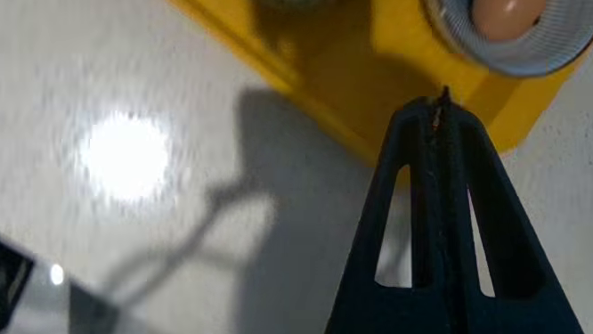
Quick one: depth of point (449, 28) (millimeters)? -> That's 289 mm.
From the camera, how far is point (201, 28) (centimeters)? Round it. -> About 33 cm.
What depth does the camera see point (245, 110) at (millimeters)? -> Depth: 341 mm.
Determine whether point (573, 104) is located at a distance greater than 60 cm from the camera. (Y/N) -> N
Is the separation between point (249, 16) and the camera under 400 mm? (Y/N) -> Y
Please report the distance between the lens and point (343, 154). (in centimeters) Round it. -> 35 cm.
